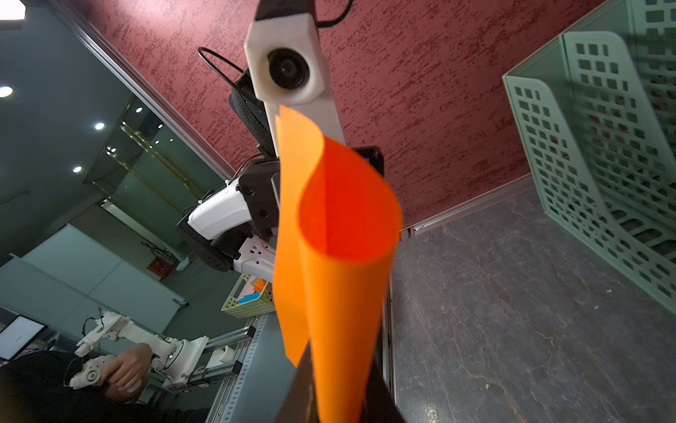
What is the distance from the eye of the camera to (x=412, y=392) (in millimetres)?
405

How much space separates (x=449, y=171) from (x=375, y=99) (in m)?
0.266

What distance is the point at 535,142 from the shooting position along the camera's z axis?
36.4 centimetres

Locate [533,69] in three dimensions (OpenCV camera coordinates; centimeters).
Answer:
(29.2, -18.7, 34.6)

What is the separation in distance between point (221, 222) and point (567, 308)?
531mm

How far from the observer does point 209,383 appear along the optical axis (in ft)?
2.606

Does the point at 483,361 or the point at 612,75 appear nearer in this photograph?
the point at 612,75

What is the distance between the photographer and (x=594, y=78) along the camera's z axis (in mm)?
313

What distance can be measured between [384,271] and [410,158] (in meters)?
0.623

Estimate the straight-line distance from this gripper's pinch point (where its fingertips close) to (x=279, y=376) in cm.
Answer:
65.0

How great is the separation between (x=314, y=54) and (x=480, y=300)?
0.482 m

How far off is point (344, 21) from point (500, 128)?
1.361 ft

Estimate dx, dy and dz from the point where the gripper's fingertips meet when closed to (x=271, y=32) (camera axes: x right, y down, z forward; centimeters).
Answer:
(-2.9, -12.4, 1.1)

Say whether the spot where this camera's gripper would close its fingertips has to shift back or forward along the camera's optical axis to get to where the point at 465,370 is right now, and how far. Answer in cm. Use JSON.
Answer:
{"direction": "forward", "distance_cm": 28.4}

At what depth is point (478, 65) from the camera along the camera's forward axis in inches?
19.19

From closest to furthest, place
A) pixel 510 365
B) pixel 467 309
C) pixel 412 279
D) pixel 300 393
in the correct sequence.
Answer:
pixel 300 393 < pixel 510 365 < pixel 467 309 < pixel 412 279

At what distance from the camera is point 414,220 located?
0.742m

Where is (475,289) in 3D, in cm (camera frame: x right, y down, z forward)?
(27.1, 14.7, 45.0)

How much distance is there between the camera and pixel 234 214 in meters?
0.343

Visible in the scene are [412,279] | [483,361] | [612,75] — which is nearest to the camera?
[612,75]

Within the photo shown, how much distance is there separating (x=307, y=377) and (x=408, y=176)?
0.638 m

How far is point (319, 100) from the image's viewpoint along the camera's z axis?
13.1 cm

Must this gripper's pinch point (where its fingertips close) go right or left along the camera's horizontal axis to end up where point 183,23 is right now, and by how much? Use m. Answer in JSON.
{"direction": "left", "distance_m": 0.334}

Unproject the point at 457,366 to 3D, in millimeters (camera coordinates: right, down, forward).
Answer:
(204, 244, 389)

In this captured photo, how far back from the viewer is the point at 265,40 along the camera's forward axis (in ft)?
0.345

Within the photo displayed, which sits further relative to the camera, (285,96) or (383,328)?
(383,328)

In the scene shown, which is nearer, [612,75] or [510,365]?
[612,75]
